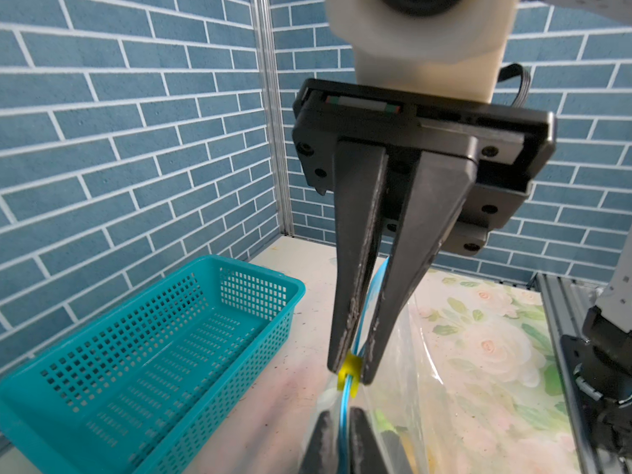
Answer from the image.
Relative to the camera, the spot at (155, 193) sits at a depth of 22.3 in.
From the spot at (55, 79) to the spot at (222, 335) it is 16.9 in.
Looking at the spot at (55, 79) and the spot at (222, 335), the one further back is the spot at (222, 335).
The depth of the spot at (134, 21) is 19.8 in.
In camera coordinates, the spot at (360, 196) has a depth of 4.1 in.
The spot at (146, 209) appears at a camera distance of 21.9 in.
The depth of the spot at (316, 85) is 4.5 in.
